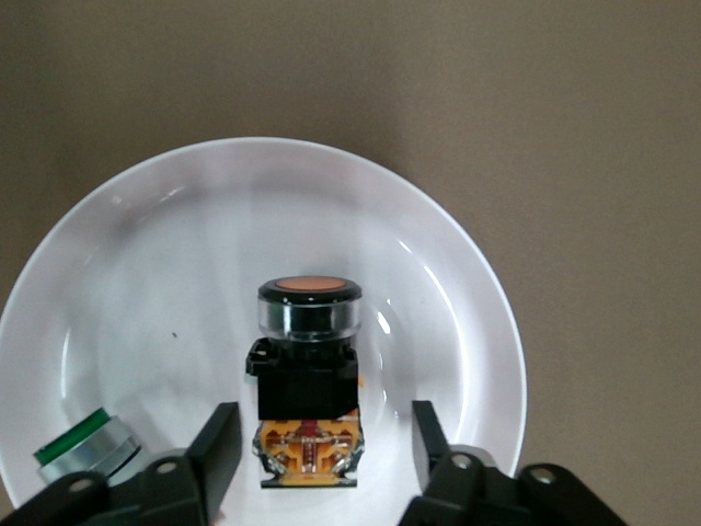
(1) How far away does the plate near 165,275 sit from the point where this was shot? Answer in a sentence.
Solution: In camera coordinates, the plate near 165,275 has a depth of 0.154 metres.
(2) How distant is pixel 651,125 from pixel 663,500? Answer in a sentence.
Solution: Going straight from pixel 663,500 to pixel 651,125 covers 0.153 metres.
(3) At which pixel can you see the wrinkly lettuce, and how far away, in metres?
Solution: This photo doesn't show any wrinkly lettuce.
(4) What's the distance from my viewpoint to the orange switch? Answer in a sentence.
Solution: The orange switch appears at a camera distance of 0.132 metres.
